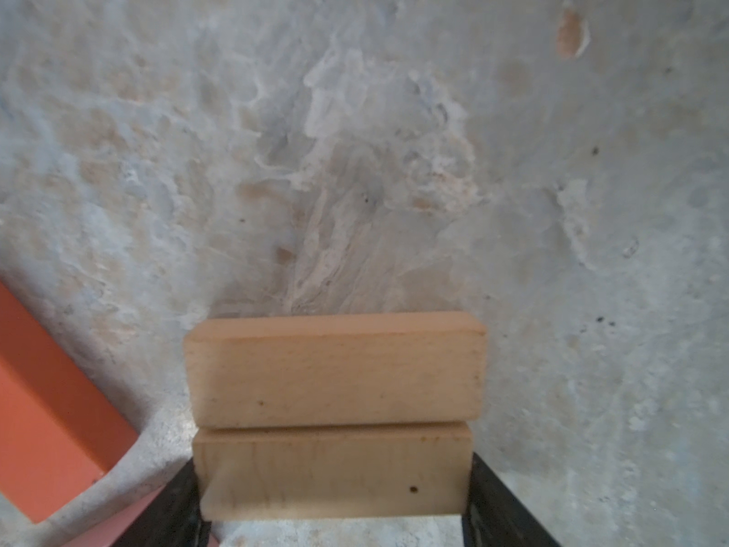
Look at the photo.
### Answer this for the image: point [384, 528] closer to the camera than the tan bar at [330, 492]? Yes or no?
no

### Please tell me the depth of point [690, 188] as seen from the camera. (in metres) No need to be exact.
0.09 metres

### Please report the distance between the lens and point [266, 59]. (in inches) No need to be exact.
3 inches

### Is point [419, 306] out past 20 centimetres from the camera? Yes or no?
no

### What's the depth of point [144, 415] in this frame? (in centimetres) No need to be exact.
9 centimetres

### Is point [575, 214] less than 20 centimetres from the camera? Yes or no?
yes

